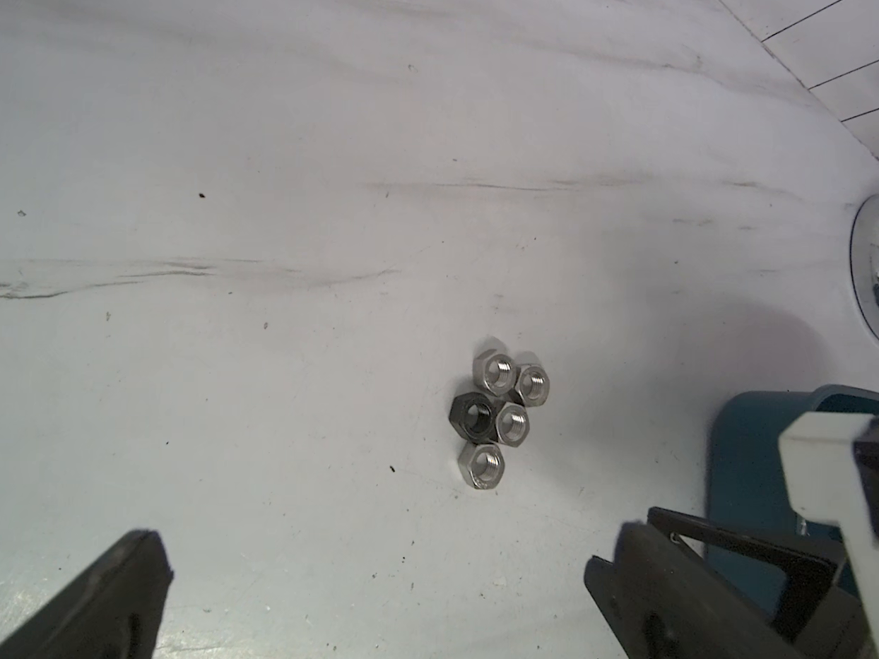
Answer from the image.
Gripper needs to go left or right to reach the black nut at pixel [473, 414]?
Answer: right
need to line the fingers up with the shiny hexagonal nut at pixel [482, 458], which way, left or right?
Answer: right
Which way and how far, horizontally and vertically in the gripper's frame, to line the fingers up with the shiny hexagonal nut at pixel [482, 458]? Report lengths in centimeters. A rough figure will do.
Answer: right by 7 centimeters and down by 13 centimeters
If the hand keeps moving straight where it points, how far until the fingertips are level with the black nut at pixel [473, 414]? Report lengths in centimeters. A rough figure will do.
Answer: 16 centimeters
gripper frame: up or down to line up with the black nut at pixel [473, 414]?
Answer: down
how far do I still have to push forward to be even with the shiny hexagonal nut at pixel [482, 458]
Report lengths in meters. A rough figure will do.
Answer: 0.14 meters
